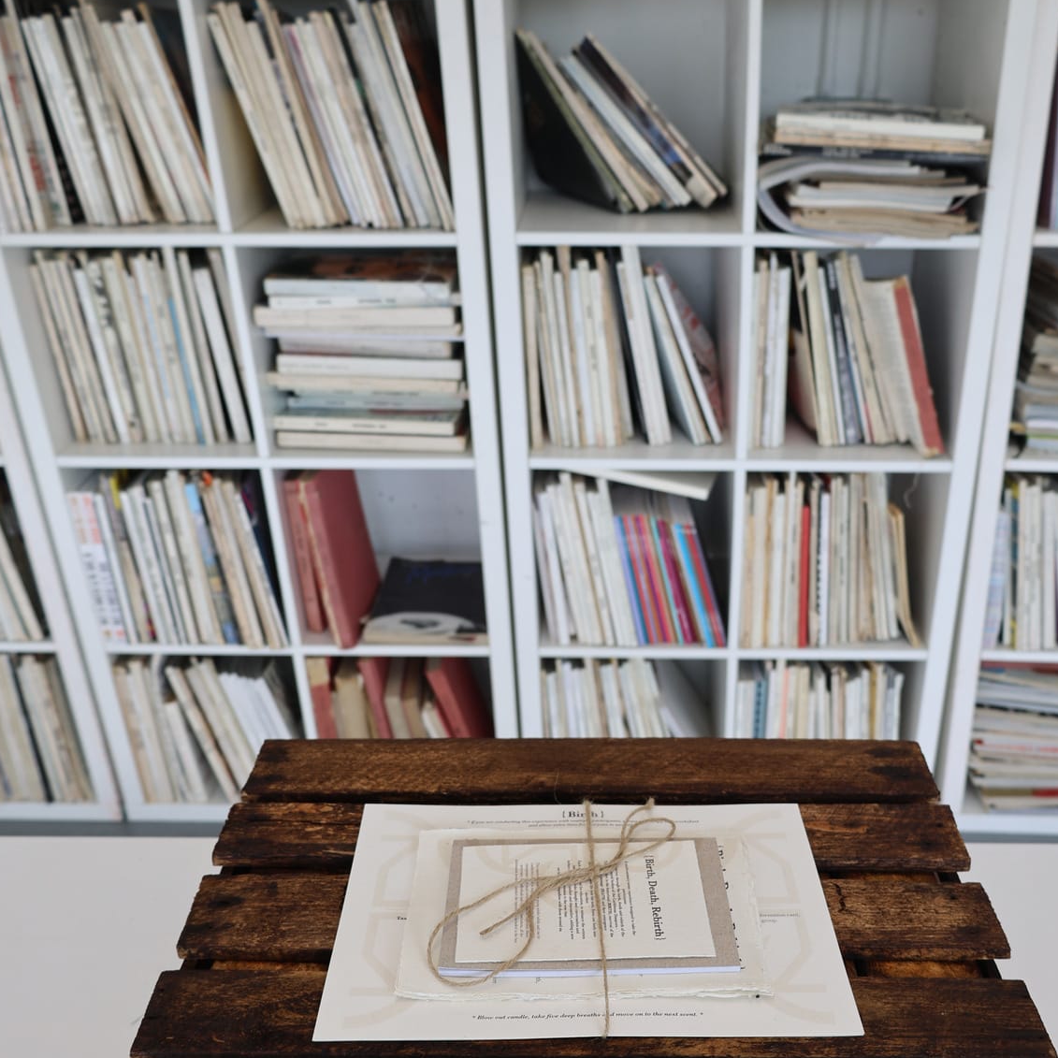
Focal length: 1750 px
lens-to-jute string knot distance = 1.15 metres
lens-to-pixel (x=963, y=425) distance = 2.21 metres
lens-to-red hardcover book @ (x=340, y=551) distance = 2.41 metres
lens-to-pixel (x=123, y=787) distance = 2.59 metres
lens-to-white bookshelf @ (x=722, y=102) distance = 2.35 metres
